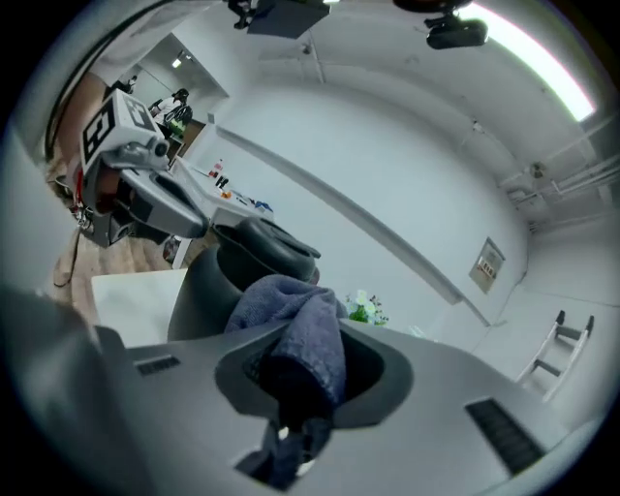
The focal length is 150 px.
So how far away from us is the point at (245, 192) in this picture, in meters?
1.95
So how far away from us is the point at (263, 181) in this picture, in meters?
1.89
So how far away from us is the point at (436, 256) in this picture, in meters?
1.27
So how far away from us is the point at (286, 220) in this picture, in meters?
1.78
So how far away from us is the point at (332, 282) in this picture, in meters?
1.62
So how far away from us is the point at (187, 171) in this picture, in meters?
0.93
